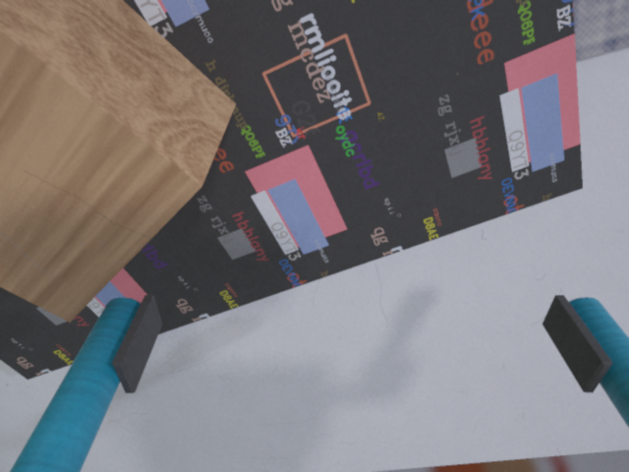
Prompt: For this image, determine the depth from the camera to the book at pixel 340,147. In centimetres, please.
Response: 12.6 cm, roughly.

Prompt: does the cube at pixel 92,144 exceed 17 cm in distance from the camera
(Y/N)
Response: N

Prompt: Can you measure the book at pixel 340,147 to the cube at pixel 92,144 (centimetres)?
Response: ~7.3 cm

